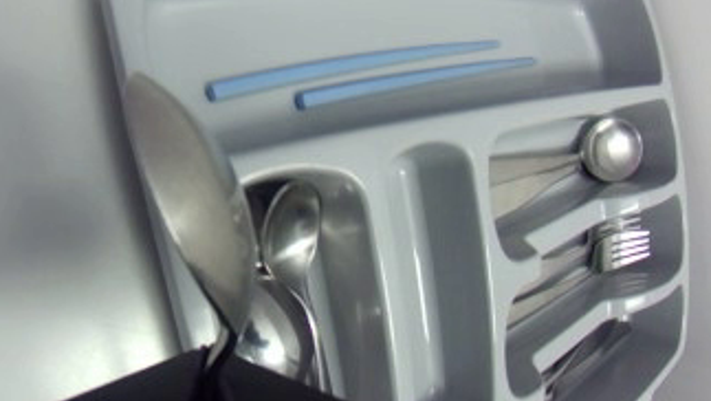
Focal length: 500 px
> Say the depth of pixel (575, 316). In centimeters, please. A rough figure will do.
That's 29 cm.
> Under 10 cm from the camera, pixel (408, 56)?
No
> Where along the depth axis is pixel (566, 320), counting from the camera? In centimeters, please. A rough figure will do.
Maybe 28 cm.
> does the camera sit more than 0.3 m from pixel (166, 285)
No
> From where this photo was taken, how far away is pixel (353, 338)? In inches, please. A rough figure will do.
7 in from the camera.
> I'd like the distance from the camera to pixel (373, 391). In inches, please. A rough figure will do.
The camera is 7 in from pixel (373, 391).
